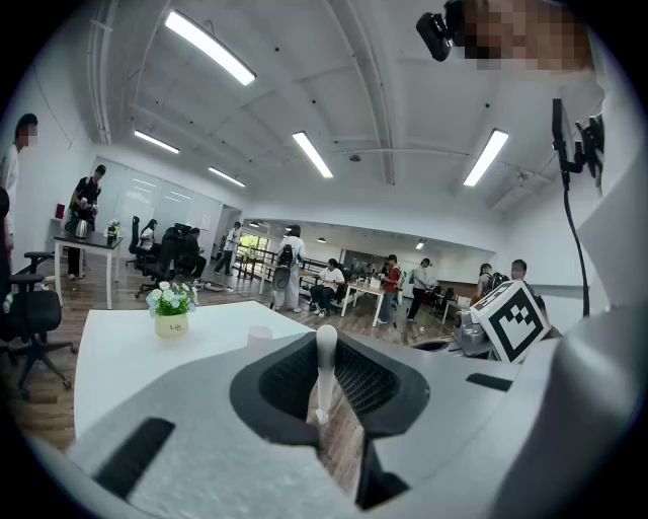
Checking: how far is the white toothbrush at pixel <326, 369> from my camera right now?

9.5cm

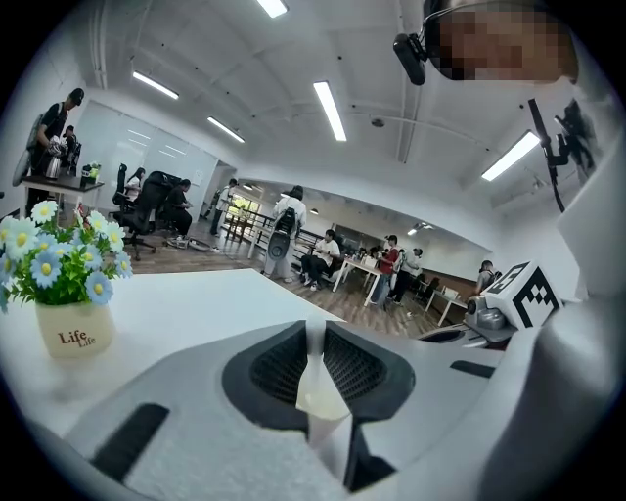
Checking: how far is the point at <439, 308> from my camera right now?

353.9cm

